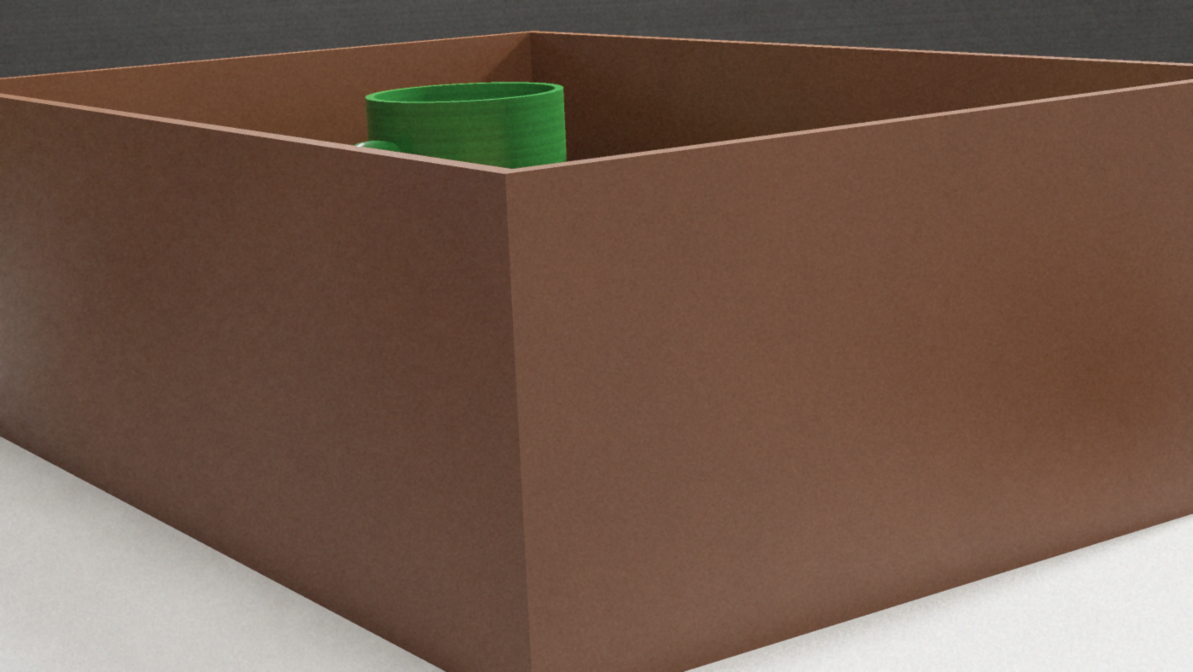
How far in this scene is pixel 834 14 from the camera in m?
1.175

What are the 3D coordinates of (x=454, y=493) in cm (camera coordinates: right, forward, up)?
(-3.2, 46.9, -3.5)

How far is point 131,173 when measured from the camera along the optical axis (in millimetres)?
593

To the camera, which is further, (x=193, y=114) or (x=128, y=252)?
(x=193, y=114)

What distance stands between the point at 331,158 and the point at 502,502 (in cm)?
9.8

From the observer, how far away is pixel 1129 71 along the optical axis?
24.29 inches

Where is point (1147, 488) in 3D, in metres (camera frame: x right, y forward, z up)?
(0.150, 0.566, -0.041)

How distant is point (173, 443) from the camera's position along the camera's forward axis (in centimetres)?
59.9

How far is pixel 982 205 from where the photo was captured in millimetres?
513

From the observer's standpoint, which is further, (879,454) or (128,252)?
(128,252)

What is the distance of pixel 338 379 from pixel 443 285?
0.199 ft

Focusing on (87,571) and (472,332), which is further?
(87,571)

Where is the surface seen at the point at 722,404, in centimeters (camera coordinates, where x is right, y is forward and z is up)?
(2.9, 47.4, -1.6)

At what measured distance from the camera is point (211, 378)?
1.869 feet

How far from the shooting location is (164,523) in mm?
614

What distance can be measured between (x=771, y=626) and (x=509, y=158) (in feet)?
0.953

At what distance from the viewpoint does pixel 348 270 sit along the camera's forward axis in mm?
494

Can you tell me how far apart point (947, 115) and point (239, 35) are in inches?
27.13

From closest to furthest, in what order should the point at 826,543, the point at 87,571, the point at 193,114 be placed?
1. the point at 826,543
2. the point at 87,571
3. the point at 193,114

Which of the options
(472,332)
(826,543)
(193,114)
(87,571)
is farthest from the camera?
(193,114)

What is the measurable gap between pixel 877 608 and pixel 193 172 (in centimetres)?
21.4

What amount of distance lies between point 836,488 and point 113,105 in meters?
0.382

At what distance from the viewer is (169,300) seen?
58.5cm
